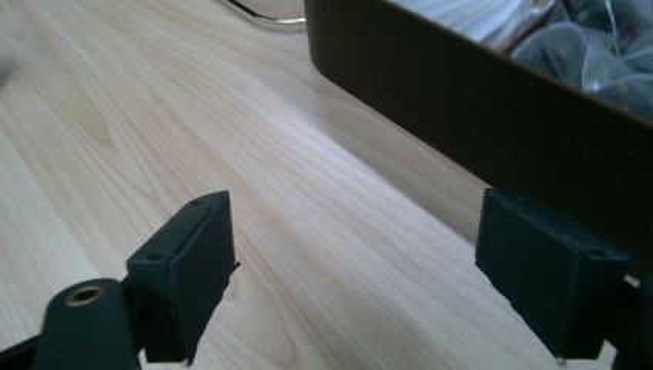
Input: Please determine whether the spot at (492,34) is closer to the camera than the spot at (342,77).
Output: Yes
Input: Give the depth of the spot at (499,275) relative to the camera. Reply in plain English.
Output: Measured from the camera, the spot at (499,275) is 8.7 centimetres away.
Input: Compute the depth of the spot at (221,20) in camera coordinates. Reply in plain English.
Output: The estimated depth of the spot at (221,20) from the camera is 24.3 centimetres.
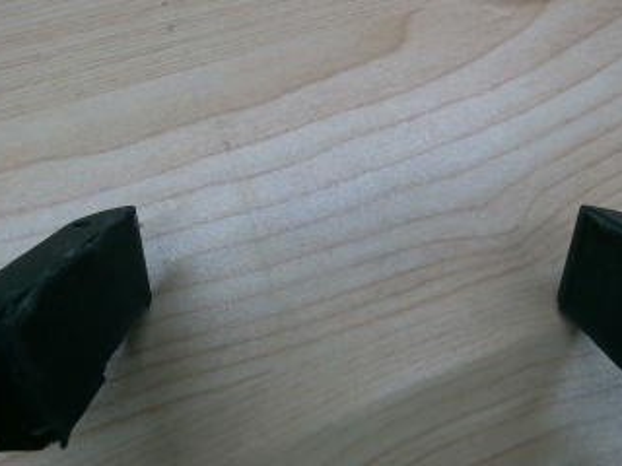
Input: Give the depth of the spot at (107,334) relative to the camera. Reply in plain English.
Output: Measured from the camera, the spot at (107,334) is 7.2 centimetres away.
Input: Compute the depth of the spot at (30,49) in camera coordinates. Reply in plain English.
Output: The estimated depth of the spot at (30,49) from the camera is 12.0 centimetres.
